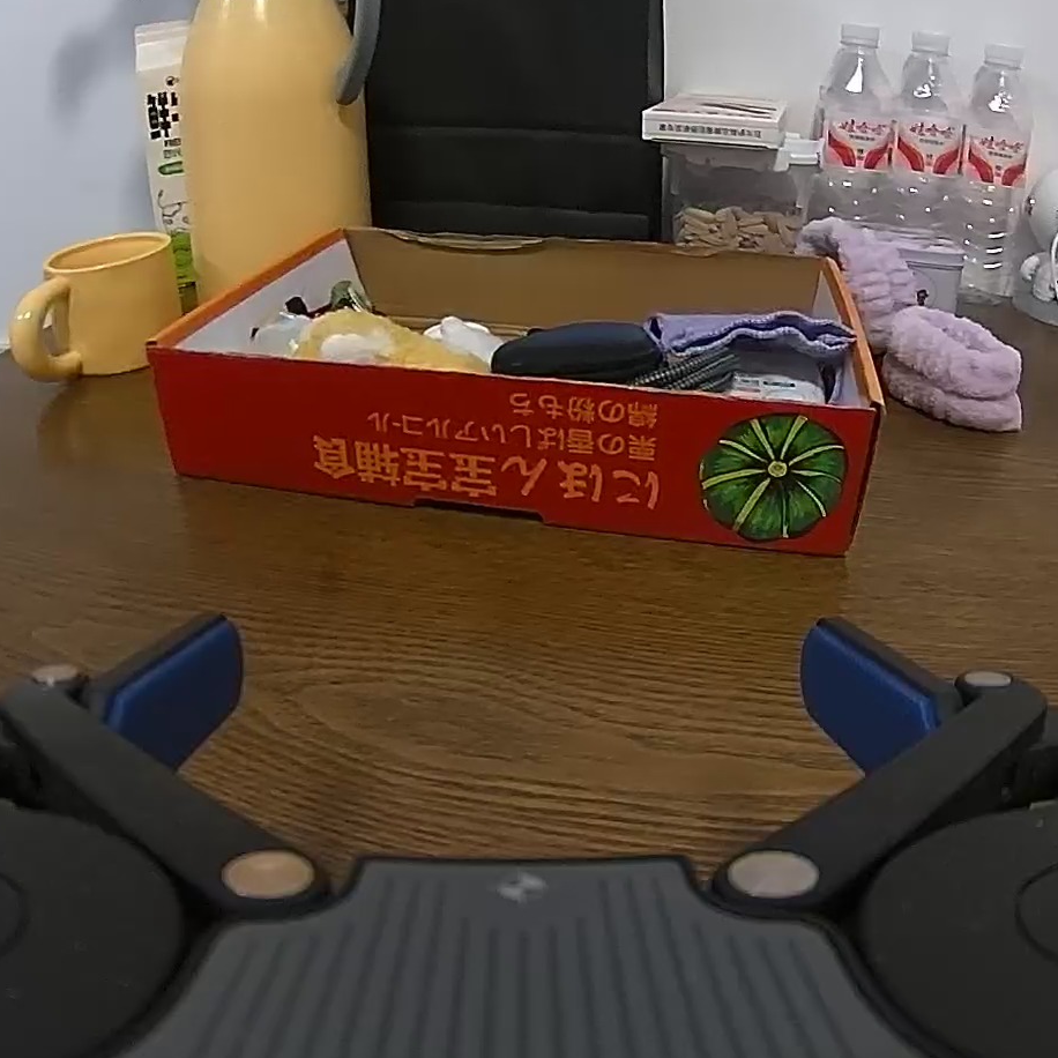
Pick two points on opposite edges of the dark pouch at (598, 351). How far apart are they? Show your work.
Physical span ~ 7.1 cm
Opposite edges: (500, 345), (663, 355)
Span in pixels = sqrt((663 - 500)**2 + (355 - 345)**2) = 163 px
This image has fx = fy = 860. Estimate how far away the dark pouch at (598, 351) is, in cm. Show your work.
Depth = focal length * physical span / span in pixels = 860 * 7.1 / 163 = 37.5 cm
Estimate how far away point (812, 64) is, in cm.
65.8
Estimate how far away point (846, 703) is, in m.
0.12
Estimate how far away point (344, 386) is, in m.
0.35
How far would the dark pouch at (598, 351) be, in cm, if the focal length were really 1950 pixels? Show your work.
Depth = focal length * physical span / span in pixels = 1950 * 7.1 / 163 = 84.9 cm
